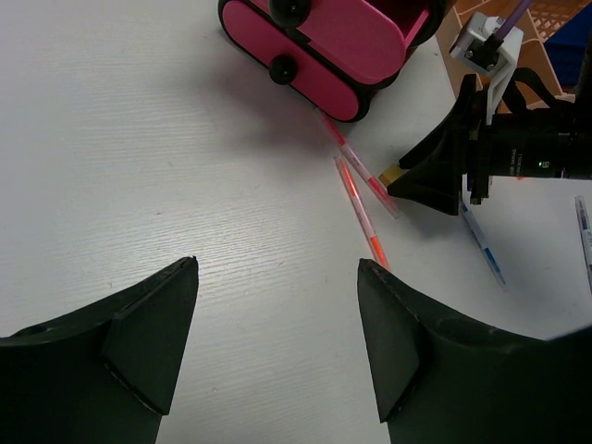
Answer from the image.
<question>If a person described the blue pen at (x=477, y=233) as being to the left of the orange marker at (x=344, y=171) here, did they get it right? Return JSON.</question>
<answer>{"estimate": "no"}</answer>
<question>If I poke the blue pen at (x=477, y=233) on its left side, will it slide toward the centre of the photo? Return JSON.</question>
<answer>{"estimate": "no"}</answer>
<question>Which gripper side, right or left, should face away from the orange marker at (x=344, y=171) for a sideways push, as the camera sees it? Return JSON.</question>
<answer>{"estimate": "left"}</answer>
